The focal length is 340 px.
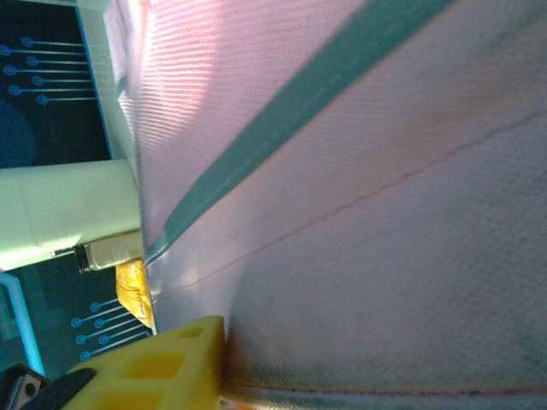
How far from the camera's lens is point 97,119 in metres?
0.69

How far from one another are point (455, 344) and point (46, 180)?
1.833ft

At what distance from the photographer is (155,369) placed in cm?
7.3

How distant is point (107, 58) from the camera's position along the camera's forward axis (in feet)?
1.74

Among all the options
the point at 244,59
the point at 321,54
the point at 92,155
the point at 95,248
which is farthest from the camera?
the point at 92,155

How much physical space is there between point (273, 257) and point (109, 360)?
0.04 m

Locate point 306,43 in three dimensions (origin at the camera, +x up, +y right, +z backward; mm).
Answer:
(38, 7, -77)

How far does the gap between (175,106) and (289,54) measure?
0.212 feet

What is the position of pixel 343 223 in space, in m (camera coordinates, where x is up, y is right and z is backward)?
(-0.003, 0.014, -0.071)

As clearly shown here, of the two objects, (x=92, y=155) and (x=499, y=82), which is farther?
(x=92, y=155)

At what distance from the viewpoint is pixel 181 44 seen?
121 mm

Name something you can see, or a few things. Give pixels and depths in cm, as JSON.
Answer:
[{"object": "pink fabric", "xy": [367, 213], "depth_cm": 6.7}]

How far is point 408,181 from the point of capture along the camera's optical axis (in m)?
0.06

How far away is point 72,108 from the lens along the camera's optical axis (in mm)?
668

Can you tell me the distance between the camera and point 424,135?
61 millimetres

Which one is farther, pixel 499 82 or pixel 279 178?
pixel 279 178

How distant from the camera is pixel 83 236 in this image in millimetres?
494

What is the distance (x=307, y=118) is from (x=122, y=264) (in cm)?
54.3
